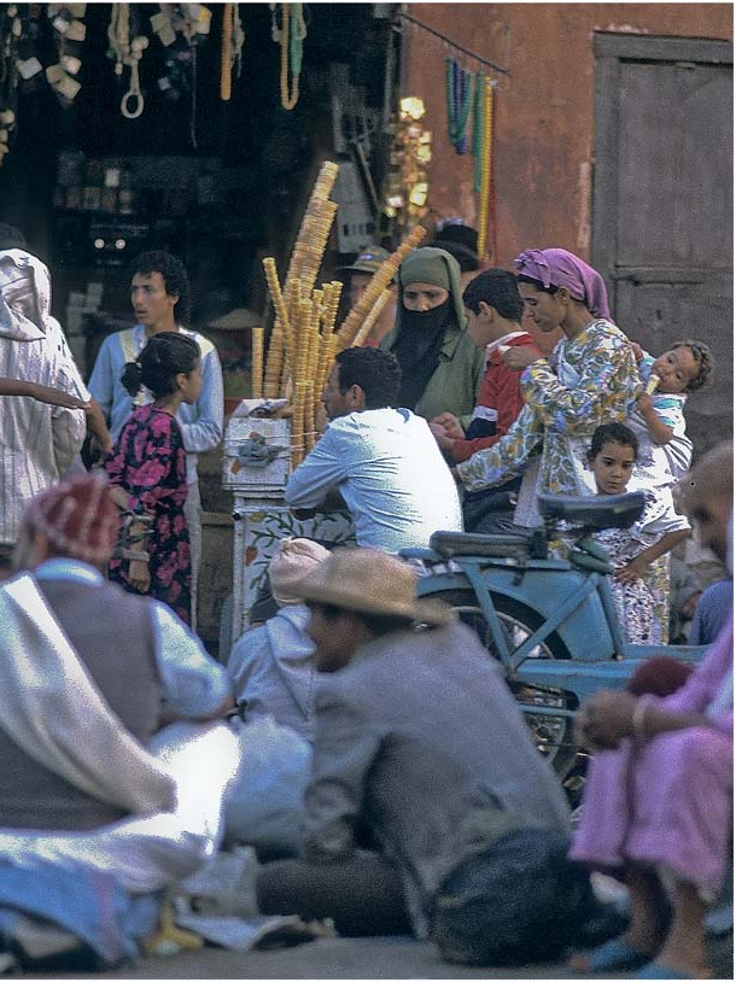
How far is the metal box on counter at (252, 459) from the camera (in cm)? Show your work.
Edges: (255, 417), (255, 493)
Actual span ≈ 30.3 cm
Apparent span = 493 - 417 = 76 px
Focal length ≈ 3980 px
Depth = focal length × actual span / apparent span = 3980 × 30.3 / 76 = 1586.8 cm
